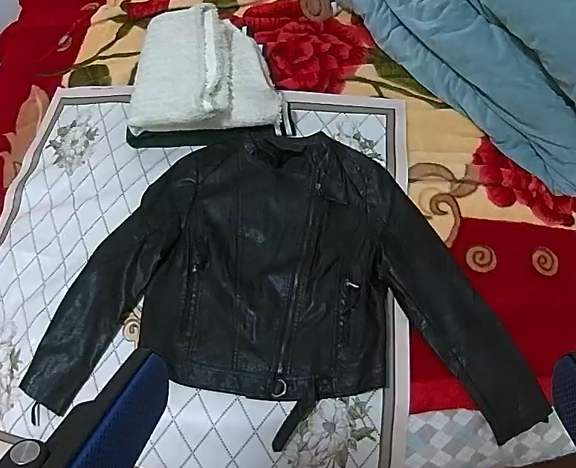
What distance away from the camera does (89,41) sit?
3.688 feet

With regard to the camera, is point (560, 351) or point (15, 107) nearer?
point (560, 351)

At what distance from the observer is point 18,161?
94.0cm

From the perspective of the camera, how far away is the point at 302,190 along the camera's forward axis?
33.36 inches

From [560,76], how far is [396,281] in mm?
503

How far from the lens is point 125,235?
0.82 metres

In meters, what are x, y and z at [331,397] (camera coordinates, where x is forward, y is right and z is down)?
(0.678, 0.061, 0.251)

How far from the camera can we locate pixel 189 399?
68.8 centimetres

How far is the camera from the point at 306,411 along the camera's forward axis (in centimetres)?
66.7

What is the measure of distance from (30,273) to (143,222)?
0.26 metres

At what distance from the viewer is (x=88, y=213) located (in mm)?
871

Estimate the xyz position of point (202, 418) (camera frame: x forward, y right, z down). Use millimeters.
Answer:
(674, -140, 285)

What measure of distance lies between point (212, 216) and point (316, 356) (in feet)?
1.03

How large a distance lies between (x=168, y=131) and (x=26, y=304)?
45.0 cm

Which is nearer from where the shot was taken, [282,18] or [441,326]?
[441,326]

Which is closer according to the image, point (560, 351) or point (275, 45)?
point (560, 351)

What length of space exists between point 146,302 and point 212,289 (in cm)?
12.1

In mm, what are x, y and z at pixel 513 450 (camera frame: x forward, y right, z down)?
(684, 383, 392)

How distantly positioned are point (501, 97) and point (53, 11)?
129.9 centimetres

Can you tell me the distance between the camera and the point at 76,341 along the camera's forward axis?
0.74m

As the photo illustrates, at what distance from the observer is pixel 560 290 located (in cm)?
75.2
